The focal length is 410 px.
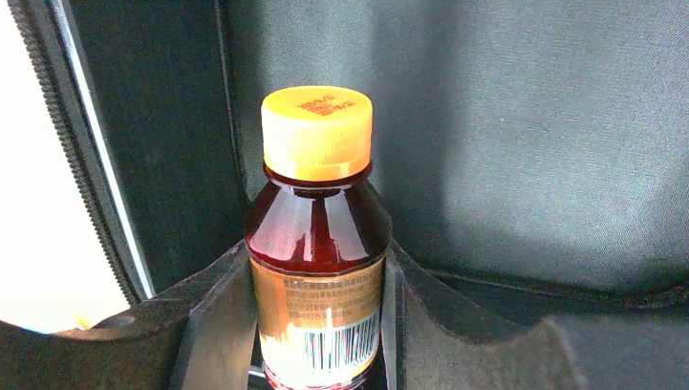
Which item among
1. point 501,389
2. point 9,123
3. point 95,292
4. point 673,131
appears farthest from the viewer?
point 95,292

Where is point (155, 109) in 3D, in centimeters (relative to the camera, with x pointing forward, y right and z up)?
(13.1, -6.1, 2.8)

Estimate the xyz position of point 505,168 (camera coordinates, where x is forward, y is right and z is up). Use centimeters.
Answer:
(17.4, 6.7, 1.1)

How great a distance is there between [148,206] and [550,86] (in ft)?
0.489

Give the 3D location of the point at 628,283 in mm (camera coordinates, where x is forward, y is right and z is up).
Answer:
(185, 127, -40)

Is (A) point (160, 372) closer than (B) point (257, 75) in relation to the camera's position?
Yes

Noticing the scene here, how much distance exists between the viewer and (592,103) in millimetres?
152

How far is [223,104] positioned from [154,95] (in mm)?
45

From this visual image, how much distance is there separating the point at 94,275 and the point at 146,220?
20.3 cm

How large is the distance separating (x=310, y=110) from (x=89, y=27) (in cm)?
6.2

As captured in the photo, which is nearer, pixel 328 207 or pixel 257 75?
pixel 328 207

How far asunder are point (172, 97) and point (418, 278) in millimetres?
101

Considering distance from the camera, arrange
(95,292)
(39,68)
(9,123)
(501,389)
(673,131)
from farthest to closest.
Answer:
1. (95,292)
2. (9,123)
3. (673,131)
4. (39,68)
5. (501,389)

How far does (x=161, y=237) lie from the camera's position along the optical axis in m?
0.141

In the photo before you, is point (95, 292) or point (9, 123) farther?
point (95, 292)

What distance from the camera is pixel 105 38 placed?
0.354ft

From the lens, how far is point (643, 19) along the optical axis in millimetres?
136

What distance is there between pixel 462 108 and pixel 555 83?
34 mm

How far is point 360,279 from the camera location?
0.107m

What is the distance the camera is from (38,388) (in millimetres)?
31

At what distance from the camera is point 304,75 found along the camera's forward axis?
174 millimetres

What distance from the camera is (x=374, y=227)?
0.359ft

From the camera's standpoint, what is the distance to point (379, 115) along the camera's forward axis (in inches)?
6.91
